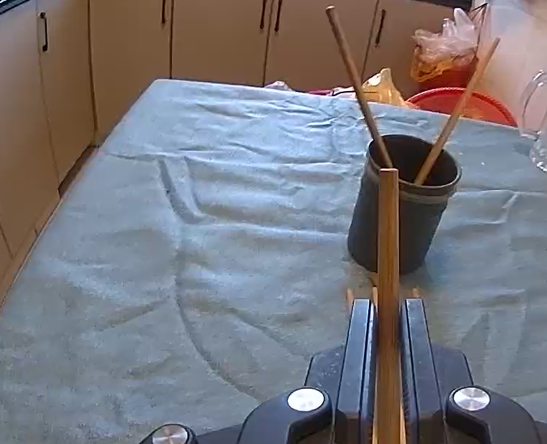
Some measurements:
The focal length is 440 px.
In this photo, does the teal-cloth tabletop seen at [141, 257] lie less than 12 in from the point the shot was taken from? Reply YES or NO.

NO

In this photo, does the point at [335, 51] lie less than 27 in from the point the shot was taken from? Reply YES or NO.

NO

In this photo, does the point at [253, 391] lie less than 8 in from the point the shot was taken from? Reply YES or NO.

NO

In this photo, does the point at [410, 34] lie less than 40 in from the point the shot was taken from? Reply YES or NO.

NO

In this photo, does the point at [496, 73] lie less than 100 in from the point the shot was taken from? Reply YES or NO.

YES

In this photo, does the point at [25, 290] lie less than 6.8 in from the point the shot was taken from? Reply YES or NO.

NO

